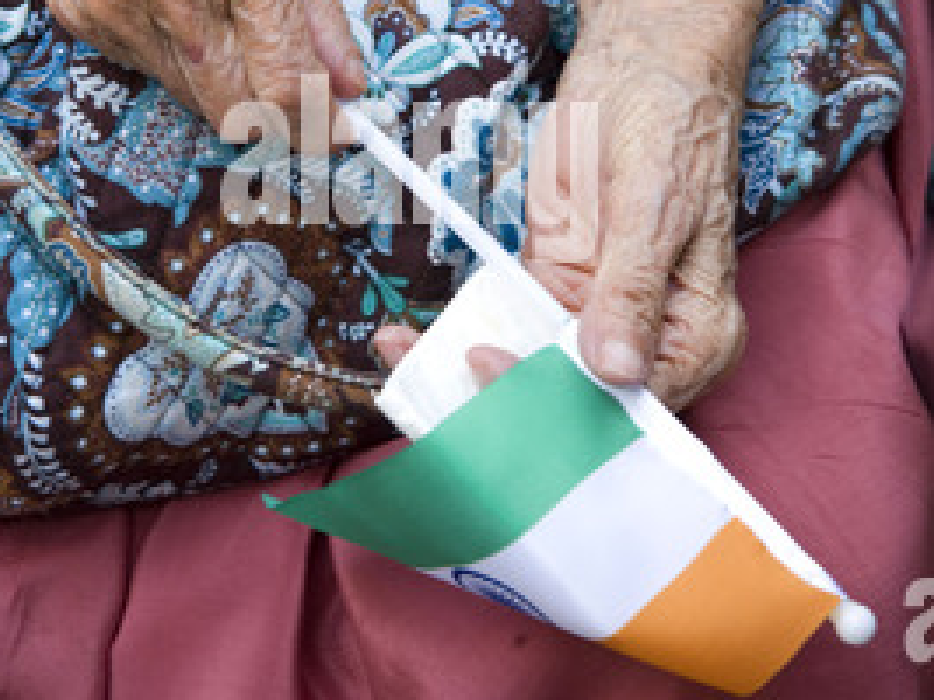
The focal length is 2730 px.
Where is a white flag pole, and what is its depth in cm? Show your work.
Position in the image: (631, 397)
Endpoints: (344, 103), (869, 642)
Span in pixels = sqrt((869 - 344)^2 + (642 - 103)^2) = 752 px
Real span: about 21.4 cm
Depth = focal length * real span / span in pixels = 2730 * 21.4 / 752 = 77.7 cm
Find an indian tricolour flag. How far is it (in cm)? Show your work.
Position in the image: (578, 502)
Endpoints: (383, 397), (858, 642)
Span in pixels = sqrt((858 - 383)^2 + (642 - 397)^2) = 534 px
Real span: about 15.1 cm
Depth = focal length * real span / span in pixels = 2730 * 15.1 / 534 = 77.2 cm
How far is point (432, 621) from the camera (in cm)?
85.1
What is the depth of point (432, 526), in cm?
77.4
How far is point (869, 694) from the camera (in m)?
0.849
